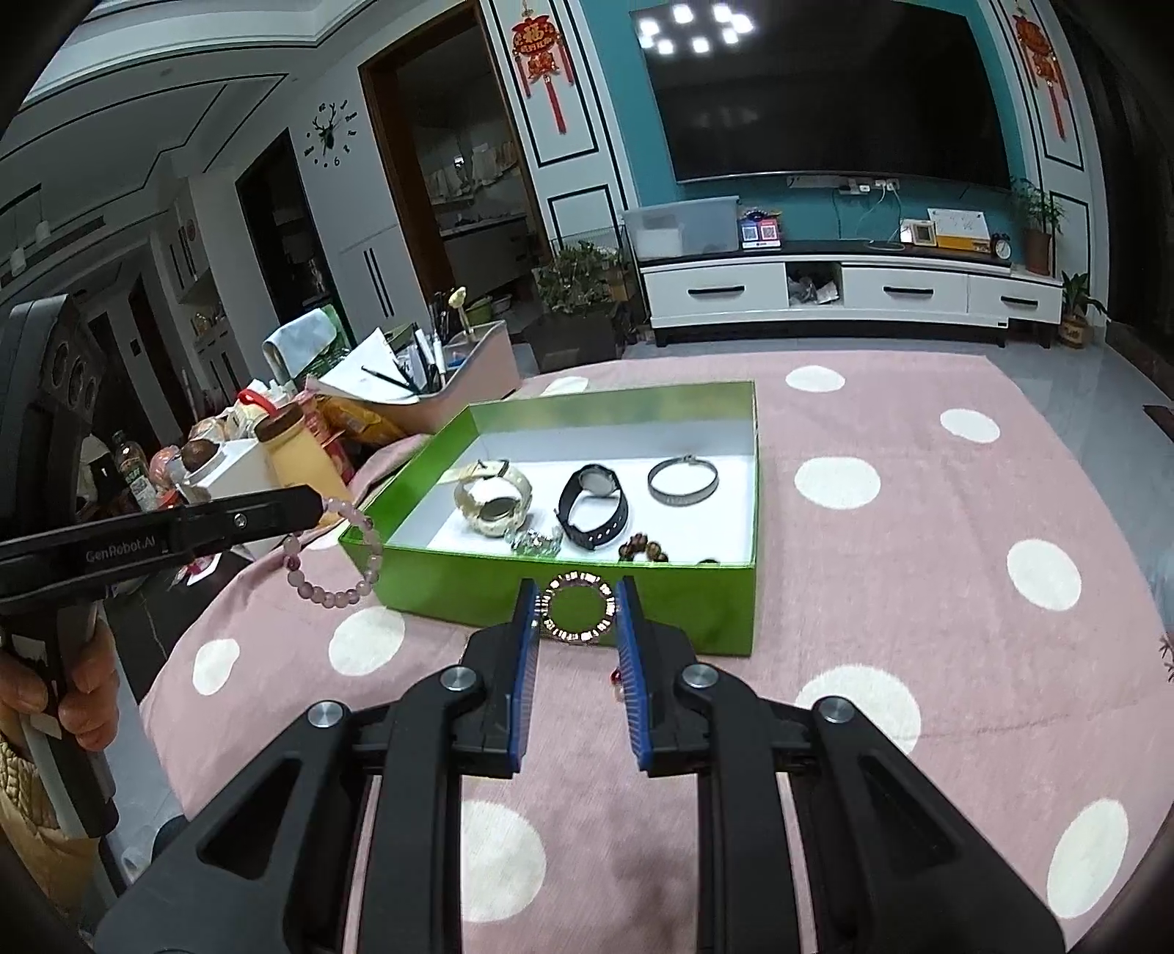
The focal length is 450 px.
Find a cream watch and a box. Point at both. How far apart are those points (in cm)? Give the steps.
Cream watch: at (495, 518), depth: about 36.8 cm
Box: at (442, 571), depth: about 26.2 cm
Difference across the image: about 2.7 cm
Depth difference = 36.8 - 26.2 = 10.6 cm
Distance = sqrt(difference across the image^2 + depth difference^2) = sqrt(2.7^2 + 10.6^2) = 10.9 cm
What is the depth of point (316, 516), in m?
0.17
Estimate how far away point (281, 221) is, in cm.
289.7
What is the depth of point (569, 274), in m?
1.94
